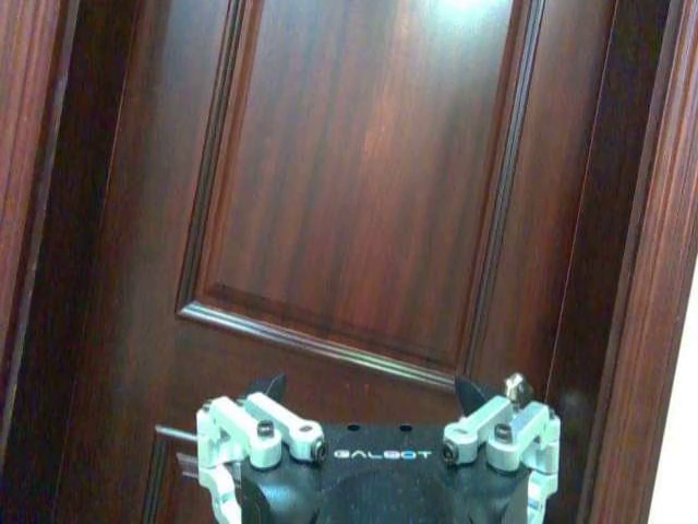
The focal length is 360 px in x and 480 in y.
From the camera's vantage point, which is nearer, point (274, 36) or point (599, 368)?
point (599, 368)

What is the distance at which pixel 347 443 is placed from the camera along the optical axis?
5.00 inches

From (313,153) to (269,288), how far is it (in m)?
0.152

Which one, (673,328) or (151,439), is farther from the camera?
(151,439)

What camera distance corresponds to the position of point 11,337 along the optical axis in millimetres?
362

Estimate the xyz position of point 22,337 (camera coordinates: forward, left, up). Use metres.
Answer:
(0.366, 0.347, -0.056)

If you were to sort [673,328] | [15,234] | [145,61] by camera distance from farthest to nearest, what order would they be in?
1. [145,61]
2. [673,328]
3. [15,234]

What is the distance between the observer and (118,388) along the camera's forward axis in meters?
0.463

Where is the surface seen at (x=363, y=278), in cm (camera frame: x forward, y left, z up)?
(49.9, -1.2, -1.4)

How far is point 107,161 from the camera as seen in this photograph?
0.443 m

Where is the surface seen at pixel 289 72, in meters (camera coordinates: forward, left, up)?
(0.487, 0.090, 0.199)

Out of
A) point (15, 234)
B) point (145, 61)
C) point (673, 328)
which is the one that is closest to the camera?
point (15, 234)

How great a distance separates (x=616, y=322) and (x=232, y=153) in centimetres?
51.7

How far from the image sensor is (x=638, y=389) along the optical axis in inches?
16.50

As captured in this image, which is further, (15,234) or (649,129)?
(649,129)

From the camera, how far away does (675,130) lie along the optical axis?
1.389 feet

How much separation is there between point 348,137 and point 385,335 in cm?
21.5

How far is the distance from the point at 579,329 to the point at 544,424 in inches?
16.21

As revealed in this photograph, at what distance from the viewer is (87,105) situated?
0.401 m

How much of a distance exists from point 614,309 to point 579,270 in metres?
0.073

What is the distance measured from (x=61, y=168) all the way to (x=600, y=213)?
2.170 ft

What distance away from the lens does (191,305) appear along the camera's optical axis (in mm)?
474

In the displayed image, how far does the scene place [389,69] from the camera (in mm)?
500
